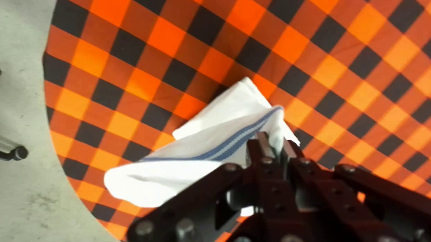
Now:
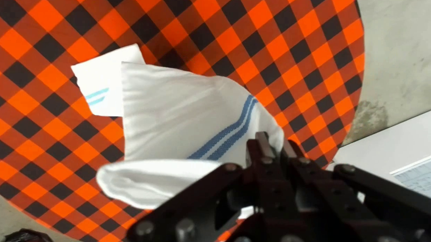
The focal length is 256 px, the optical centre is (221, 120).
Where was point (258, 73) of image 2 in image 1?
[418, 53]
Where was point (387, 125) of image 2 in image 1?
out of view
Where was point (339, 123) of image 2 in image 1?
out of view
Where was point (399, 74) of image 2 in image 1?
out of view
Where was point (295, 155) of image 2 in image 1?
on the gripper
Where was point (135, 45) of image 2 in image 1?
[248, 80]
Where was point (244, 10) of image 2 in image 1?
out of view
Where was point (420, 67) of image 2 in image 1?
out of view
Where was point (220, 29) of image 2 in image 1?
[352, 16]
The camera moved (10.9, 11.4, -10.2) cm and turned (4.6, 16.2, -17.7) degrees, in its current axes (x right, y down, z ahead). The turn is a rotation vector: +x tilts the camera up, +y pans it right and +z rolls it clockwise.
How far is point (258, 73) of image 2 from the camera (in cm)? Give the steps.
Same point in image 1: (418, 53)
Lens distortion: small
With the camera's turn undone = (418, 53) rotated by (-4.6, -16.2, 17.7) degrees = (327, 125)
Parallax in x = 327 - 258 = 69 px
Pixels from centre = 327 - 221 = 106 px
Depth = (focal length * move right - pixels from centre * move ahead) / parallax = (256 * 10.9 - 106 * (-10.2)) / 69 = (2790.4 - (-1081.2)) / 69 = 3871.6 / 69 = 56.1 cm
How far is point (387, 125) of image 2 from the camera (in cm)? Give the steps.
Same point in image 1: out of view, so can't triangulate
Estimated depth: about 169.2 cm
